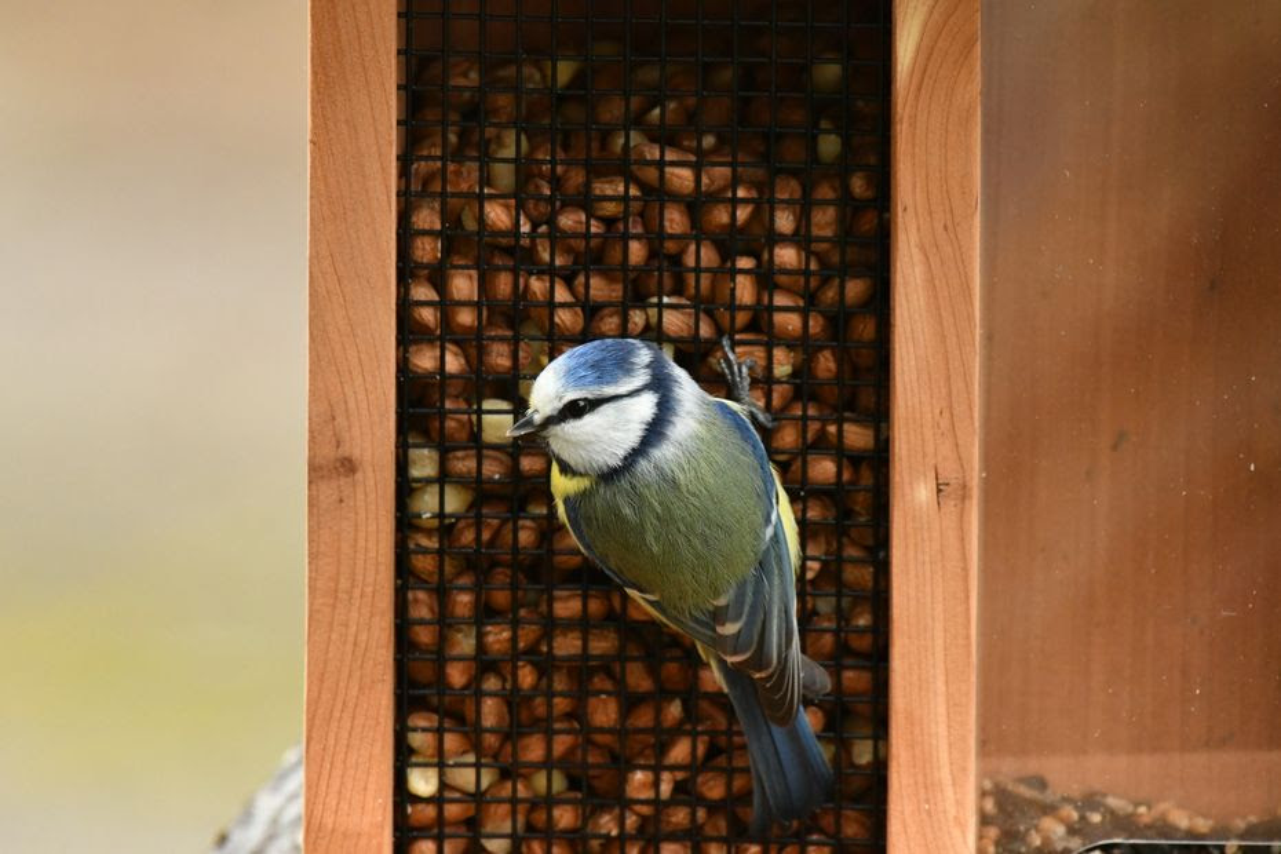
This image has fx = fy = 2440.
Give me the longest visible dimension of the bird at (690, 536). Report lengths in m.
roughly 0.110 m
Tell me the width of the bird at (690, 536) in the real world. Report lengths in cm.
roughly 4.1 cm
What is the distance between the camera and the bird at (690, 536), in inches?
roughly 20.7 in
